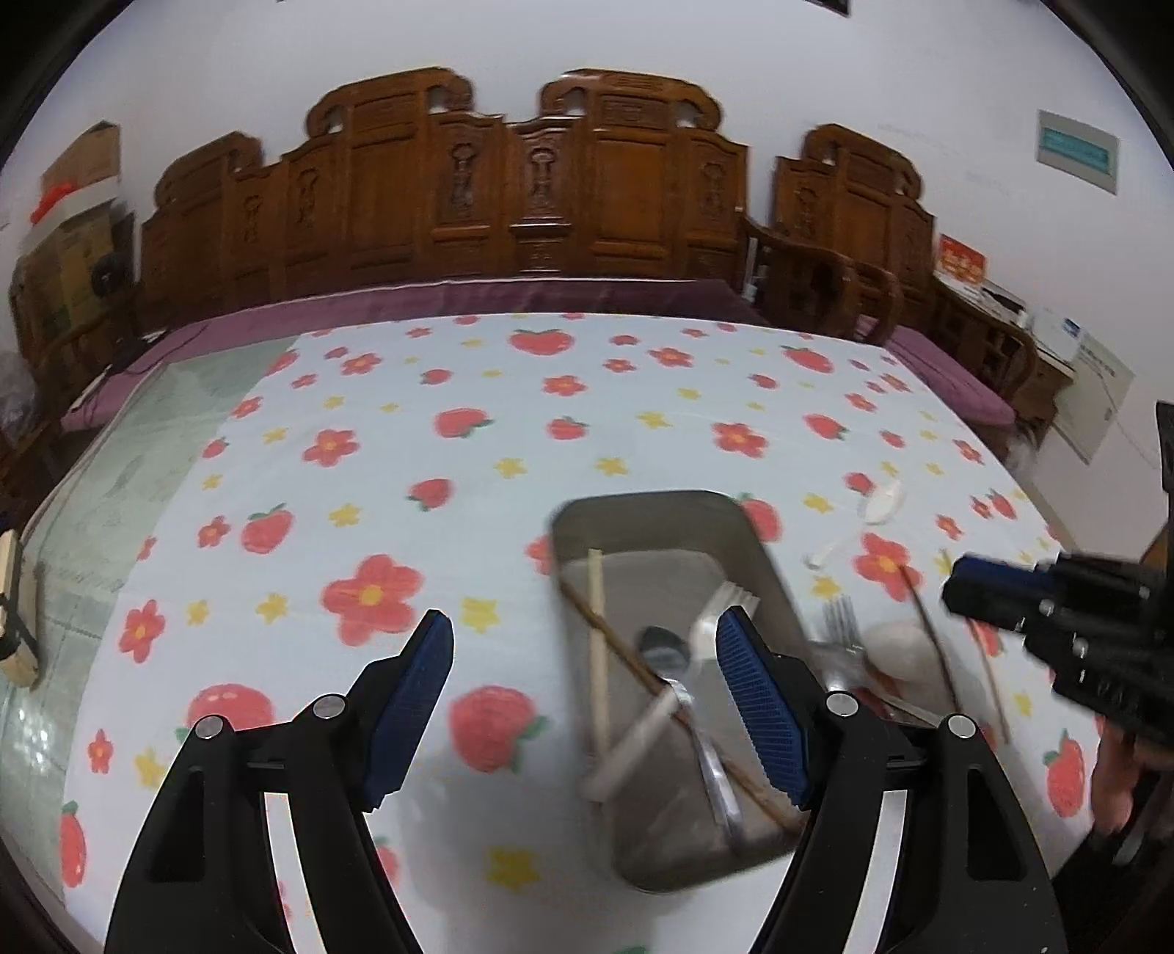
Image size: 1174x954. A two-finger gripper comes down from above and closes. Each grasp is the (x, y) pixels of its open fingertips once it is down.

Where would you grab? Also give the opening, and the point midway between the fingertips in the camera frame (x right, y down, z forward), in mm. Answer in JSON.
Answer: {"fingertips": [[860, 478], [908, 528]], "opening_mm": 71, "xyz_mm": [278, 3, 355]}

